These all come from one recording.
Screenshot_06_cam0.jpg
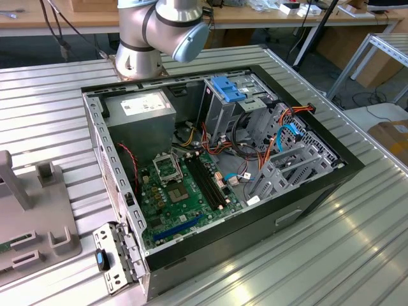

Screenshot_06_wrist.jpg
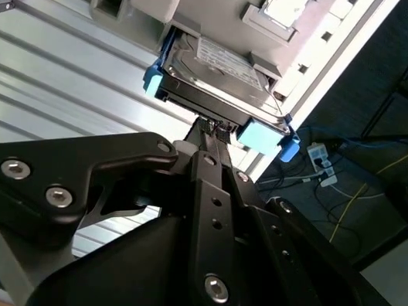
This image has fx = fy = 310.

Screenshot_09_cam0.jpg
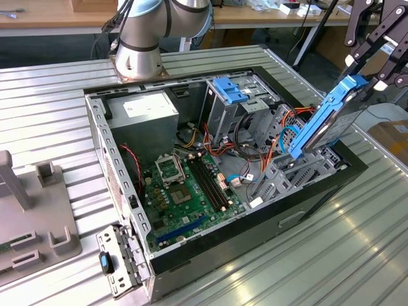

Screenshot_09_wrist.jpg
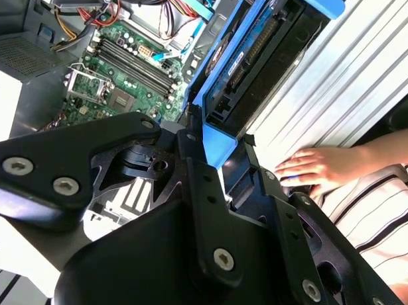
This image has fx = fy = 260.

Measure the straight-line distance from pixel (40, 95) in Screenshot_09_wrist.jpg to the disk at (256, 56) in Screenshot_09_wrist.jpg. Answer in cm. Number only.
38.5
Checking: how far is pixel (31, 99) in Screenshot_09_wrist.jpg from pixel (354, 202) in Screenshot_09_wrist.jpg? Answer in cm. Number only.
66.9
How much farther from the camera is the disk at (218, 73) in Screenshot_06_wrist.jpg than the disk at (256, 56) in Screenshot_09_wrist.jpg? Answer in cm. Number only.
10.9
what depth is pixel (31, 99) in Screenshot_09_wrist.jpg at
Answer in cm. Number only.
37.2
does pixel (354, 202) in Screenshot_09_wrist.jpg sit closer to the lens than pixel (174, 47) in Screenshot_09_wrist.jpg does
no
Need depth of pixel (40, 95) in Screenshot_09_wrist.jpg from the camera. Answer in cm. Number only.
39.5
